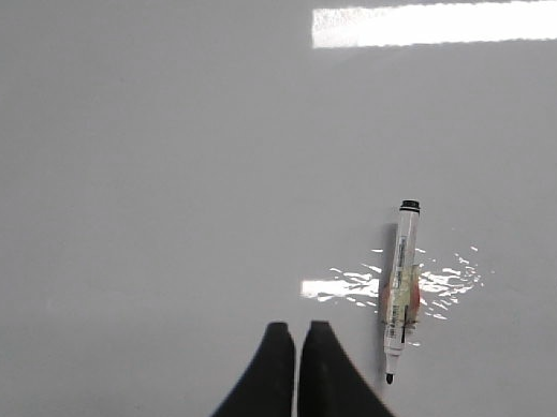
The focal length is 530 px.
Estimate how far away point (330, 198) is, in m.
0.429
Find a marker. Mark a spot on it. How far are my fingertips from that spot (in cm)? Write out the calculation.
Where the fingertips would meet: pixel (296, 360), depth ≈ 11.6 cm
Marker: pixel (400, 317), depth ≈ 39.0 cm
Ahead = object depth - fingertip depth = 39.0 - 11.6 = 27.4 cm
Right of the fingertips ≈ 7.6 cm
Down from the fingertips ≈ 4.6 cm
Distance = √(ahead² + right² + down²) = √(27.4² + 7.6² + 4.6²) = 28.8 cm
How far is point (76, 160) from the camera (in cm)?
42.3
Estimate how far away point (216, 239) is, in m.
0.417
